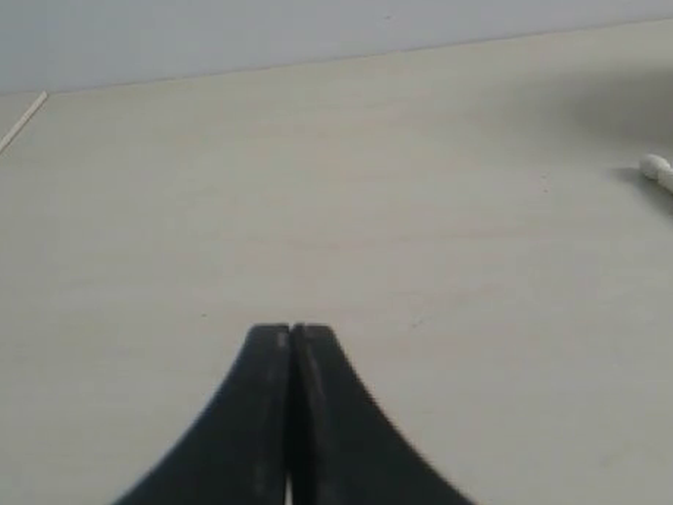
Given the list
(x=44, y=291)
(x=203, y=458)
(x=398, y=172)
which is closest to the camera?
(x=203, y=458)

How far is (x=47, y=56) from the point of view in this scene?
0.671 metres

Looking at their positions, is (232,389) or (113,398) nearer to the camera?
(232,389)

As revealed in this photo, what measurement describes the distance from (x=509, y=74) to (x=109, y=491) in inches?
17.19

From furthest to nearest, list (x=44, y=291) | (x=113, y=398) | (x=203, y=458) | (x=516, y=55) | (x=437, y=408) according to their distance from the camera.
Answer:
(x=516, y=55)
(x=44, y=291)
(x=113, y=398)
(x=437, y=408)
(x=203, y=458)

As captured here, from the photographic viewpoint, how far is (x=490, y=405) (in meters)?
0.341

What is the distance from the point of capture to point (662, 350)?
1.163 feet

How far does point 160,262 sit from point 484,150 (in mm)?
234

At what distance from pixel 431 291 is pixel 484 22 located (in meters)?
0.334

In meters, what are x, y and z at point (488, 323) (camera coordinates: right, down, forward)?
(0.077, 0.036, 0.380)

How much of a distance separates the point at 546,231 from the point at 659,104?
16.6 centimetres

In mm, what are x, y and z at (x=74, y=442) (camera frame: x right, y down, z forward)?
(-127, 91, 354)

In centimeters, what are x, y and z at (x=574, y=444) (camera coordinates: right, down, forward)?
(9.9, 7.9, 32.2)

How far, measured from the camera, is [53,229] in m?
0.502

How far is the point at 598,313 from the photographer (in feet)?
1.234

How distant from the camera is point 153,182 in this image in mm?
534

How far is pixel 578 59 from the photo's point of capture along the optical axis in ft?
1.944

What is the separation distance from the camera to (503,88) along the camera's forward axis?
0.572 metres

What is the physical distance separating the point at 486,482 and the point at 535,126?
0.289 metres

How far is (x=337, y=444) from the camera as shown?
83 millimetres

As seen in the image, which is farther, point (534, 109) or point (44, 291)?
point (534, 109)

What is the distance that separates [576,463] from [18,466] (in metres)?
0.252

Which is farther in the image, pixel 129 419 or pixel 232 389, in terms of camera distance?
pixel 129 419
